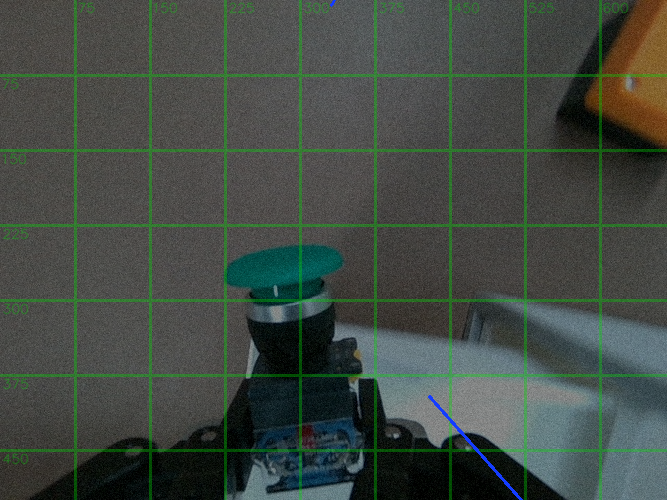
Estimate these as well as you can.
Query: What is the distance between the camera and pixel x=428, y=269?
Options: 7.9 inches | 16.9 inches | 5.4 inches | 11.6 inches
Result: 11.6 inches
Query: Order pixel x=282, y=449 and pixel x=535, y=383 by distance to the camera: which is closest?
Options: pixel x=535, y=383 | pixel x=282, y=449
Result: pixel x=282, y=449
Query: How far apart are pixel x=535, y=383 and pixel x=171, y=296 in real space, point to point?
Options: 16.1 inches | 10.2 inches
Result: 10.2 inches
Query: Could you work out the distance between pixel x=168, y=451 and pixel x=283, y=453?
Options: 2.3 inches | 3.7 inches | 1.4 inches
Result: 1.4 inches
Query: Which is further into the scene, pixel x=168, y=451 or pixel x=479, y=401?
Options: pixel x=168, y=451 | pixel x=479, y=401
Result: pixel x=479, y=401
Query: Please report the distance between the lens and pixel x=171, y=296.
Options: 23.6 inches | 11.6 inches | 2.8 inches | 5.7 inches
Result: 11.6 inches
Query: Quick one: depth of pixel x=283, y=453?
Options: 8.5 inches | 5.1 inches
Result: 5.1 inches
